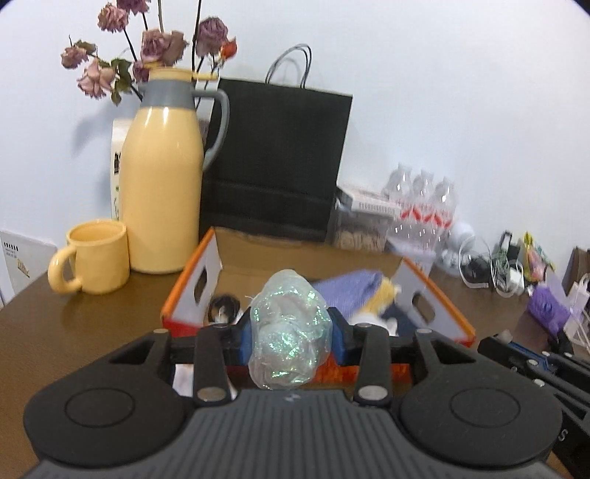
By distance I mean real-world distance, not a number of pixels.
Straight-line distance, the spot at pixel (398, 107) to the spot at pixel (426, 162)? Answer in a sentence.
Going straight from the spot at pixel (398, 107) to the spot at pixel (426, 162) covers 5.8 in.

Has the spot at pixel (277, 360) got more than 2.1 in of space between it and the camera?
Yes

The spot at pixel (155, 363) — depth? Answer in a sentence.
Along the camera's viewing axis, the spot at pixel (155, 363) is 2.8 in out.

